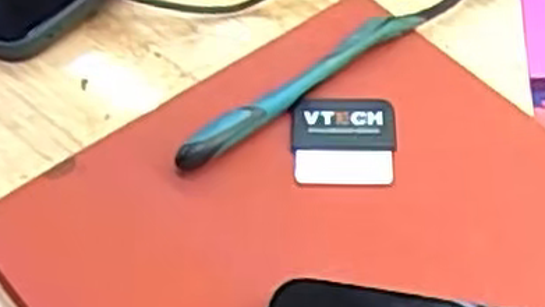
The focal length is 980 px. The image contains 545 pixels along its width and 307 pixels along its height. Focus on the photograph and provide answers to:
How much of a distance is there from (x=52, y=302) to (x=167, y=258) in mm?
42

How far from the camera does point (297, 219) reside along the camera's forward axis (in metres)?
0.354

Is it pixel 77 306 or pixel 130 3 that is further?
pixel 130 3

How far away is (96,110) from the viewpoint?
1.321 feet

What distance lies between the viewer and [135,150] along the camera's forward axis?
38.4cm

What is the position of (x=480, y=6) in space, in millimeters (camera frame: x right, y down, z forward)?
(93, -66, 436)

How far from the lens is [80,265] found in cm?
34.7

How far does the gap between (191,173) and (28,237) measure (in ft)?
0.207

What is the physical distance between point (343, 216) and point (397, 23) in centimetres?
10.1

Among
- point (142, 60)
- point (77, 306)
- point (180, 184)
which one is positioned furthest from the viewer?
point (142, 60)

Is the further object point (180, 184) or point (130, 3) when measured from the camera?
point (130, 3)

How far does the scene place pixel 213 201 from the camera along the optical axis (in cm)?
36.5

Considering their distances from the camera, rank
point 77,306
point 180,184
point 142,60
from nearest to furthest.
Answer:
point 77,306 < point 180,184 < point 142,60

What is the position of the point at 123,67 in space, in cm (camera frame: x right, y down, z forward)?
(-6.3, -3.6, 41.9)

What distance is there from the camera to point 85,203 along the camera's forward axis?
0.369 meters

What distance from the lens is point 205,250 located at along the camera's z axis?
13.63 inches

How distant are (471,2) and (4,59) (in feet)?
0.669

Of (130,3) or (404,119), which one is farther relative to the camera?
(130,3)

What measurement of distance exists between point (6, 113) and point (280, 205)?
0.404ft

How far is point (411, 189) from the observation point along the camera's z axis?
357mm

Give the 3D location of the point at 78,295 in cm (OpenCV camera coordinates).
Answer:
(-6.6, 4.9, 33.9)

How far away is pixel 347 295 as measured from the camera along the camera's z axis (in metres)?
0.326
